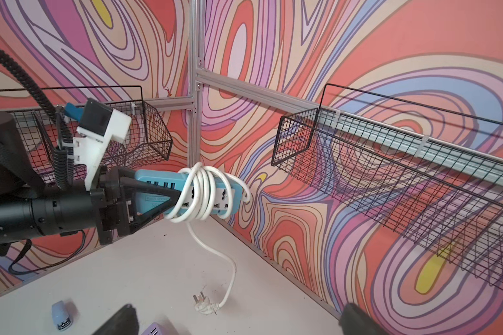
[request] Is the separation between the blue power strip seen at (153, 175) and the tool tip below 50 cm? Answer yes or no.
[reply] yes
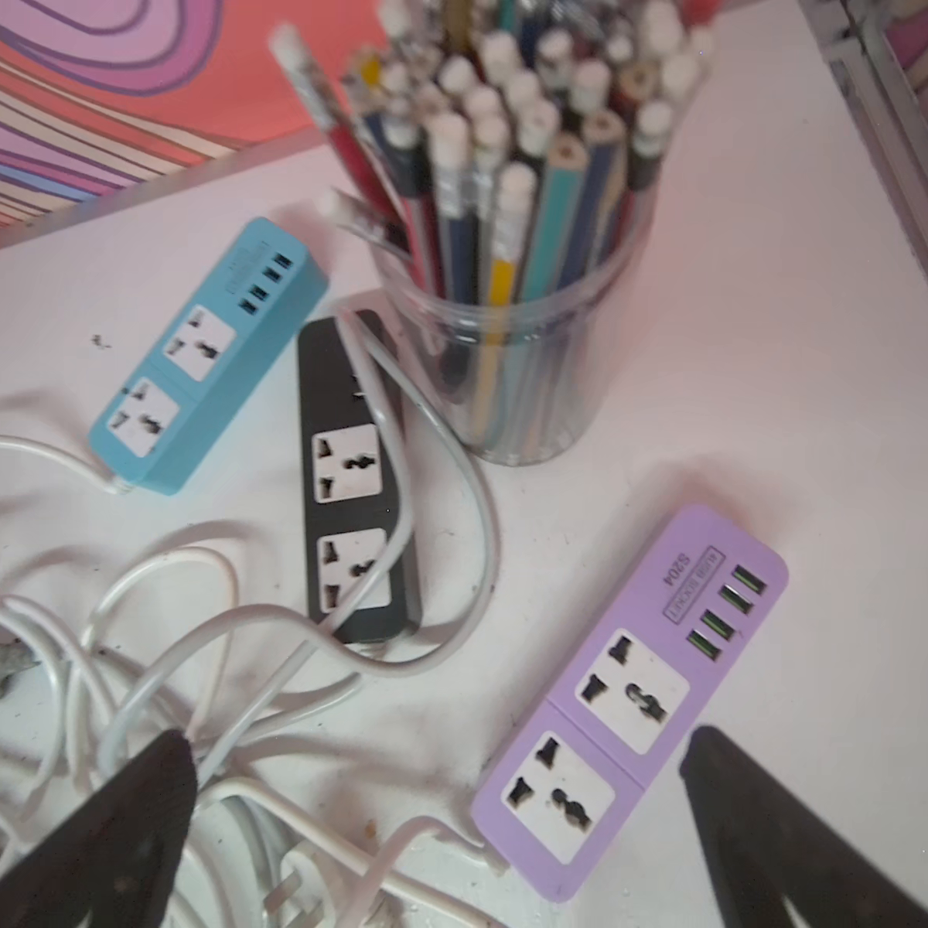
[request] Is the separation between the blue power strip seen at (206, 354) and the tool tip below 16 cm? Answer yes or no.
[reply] no
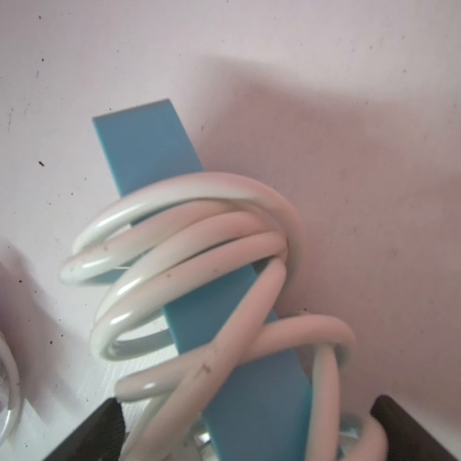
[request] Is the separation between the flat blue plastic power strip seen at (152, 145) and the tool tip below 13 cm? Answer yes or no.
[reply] yes
